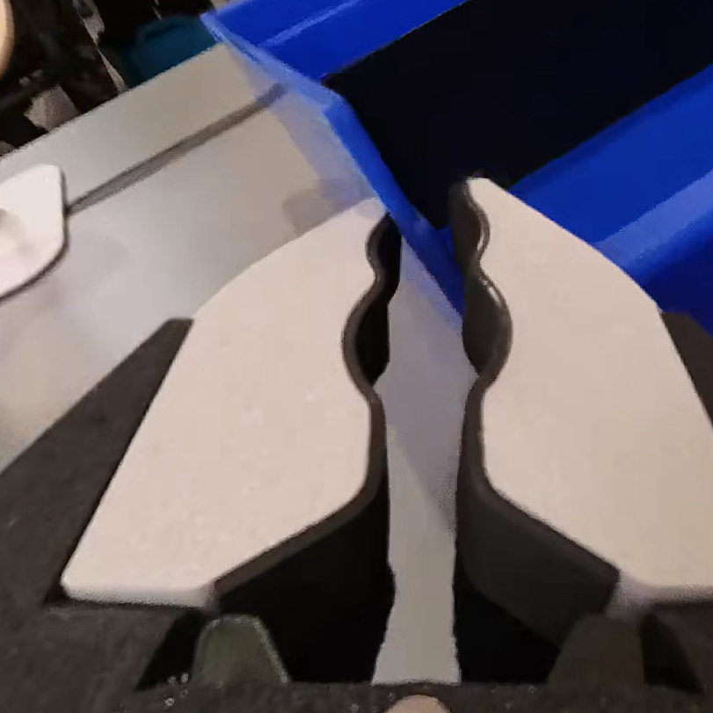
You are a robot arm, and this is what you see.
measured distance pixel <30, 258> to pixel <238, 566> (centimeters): 43.2
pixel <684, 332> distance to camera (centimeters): 8.8
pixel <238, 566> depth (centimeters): 6.9
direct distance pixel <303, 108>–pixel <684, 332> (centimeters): 10.9
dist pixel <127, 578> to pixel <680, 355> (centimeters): 6.5
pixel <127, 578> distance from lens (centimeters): 7.0
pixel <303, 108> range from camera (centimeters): 16.3
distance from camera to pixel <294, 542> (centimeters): 7.1
